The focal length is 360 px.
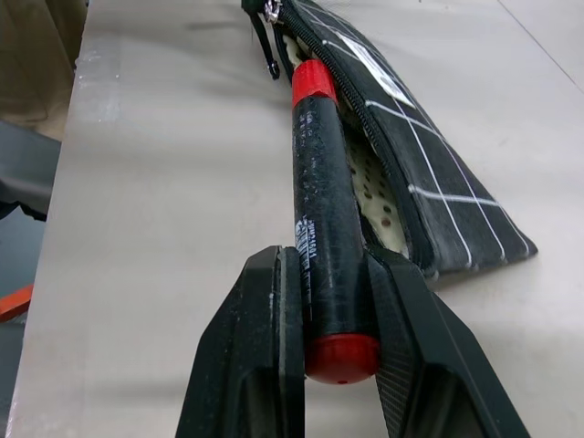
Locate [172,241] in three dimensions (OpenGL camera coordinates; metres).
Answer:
(-0.062, -0.013, -0.194)

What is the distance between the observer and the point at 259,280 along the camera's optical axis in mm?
75

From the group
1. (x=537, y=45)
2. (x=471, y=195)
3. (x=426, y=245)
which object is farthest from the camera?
(x=537, y=45)

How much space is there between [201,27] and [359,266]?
11.53 inches

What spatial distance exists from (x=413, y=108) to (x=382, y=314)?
0.522 ft

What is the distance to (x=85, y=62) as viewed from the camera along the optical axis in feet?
0.891

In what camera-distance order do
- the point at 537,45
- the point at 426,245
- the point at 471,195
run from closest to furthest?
the point at 426,245 → the point at 471,195 → the point at 537,45

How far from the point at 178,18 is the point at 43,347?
0.898 feet

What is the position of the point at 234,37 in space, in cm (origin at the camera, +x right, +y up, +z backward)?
(-4.4, 15.0, -29.9)

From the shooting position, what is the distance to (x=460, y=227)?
16.8cm

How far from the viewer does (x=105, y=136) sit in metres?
0.233

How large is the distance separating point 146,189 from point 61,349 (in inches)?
3.69

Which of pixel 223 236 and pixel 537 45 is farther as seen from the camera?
pixel 537 45

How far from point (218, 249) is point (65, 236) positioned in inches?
3.23

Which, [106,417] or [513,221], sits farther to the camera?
[513,221]

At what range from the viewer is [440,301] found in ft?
0.223

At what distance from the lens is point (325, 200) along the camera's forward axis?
0.326 ft

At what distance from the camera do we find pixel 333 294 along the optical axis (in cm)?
7.7

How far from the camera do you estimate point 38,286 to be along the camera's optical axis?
0.574ft

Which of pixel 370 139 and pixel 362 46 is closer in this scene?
pixel 370 139

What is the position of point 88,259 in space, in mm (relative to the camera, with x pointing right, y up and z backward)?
(-103, -22, -184)

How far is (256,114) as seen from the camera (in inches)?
10.03

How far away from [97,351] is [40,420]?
0.031 metres
